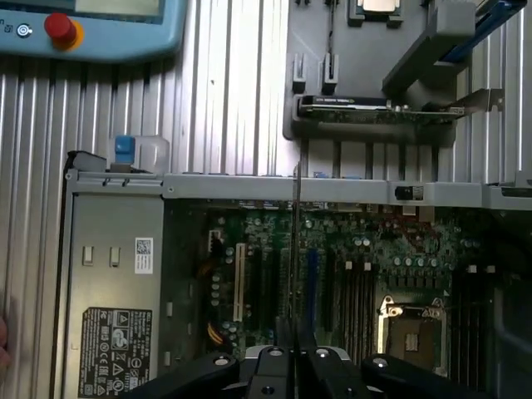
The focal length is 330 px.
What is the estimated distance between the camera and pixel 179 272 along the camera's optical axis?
11.03 inches

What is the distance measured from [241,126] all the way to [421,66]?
0.678ft

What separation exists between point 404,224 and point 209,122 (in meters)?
0.263

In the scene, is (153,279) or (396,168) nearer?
(153,279)

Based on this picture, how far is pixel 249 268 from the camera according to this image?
37.3cm

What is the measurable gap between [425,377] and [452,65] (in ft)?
1.218

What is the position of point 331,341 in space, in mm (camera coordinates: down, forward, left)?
(157, 371, -75)

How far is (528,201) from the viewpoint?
0.788 ft

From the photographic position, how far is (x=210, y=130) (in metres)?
0.404

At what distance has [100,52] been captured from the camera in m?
0.369

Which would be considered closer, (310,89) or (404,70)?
(404,70)

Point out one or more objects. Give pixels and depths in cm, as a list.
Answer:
- ram (357, 308): 37.2 cm
- board (374, 240): 37.6 cm
- holder (374, 49): 39.6 cm
- case (249, 183): 22.9 cm
- red button (60, 29): 35.1 cm

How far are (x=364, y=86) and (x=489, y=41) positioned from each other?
171 mm

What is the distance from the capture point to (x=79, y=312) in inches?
9.08

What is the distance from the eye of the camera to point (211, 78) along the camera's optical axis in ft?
1.336

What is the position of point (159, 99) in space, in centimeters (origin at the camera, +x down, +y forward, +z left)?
(-13.0, 40.8, 13.3)

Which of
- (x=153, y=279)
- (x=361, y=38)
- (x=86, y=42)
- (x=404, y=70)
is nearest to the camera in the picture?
(x=153, y=279)

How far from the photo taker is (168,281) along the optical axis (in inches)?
9.92
